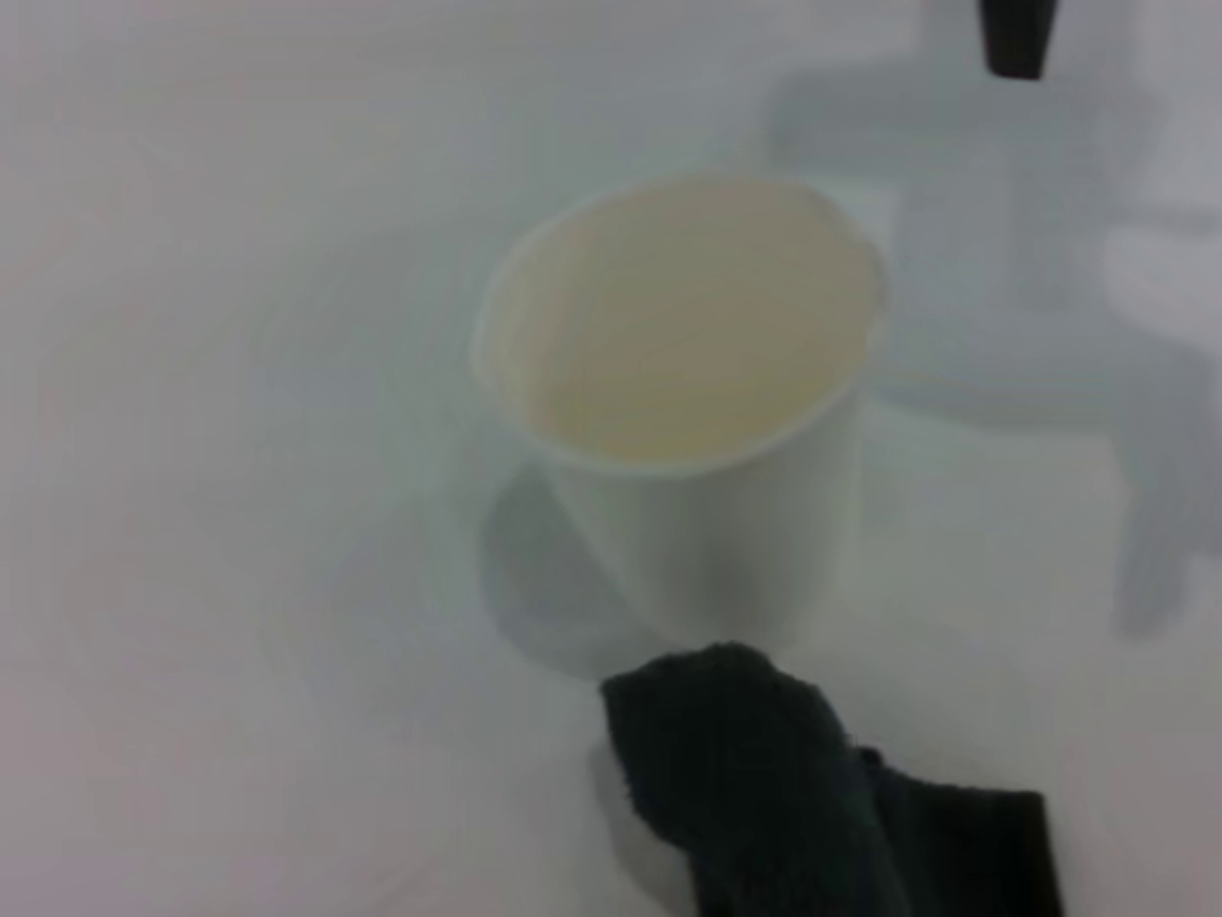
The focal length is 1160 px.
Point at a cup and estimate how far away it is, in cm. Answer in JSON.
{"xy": [673, 342], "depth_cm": 24.0}
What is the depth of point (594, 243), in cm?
22.2
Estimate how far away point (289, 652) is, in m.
0.27
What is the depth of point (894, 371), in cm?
28.5
